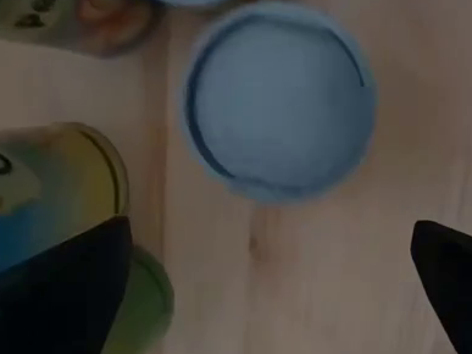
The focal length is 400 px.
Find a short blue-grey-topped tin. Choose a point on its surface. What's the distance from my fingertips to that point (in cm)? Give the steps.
Where the fingertips would meet: pixel (281, 242), depth ≈ 11.0 cm
Short blue-grey-topped tin: pixel (279, 92), depth ≈ 13.0 cm
Ahead = object depth − fingertip depth = 13.0 − 11.0 = 2.0 cm
Right of the fingertips ≈ 0.1 cm
Down from the fingertips ≈ -4.6 cm
Total distance = √(ahead² + right² + down²) = √(2.0² + 0.1² + (-4.6)²) = 5.0 cm
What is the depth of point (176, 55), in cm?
18.9
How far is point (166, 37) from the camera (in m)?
0.188
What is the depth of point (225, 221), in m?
0.202
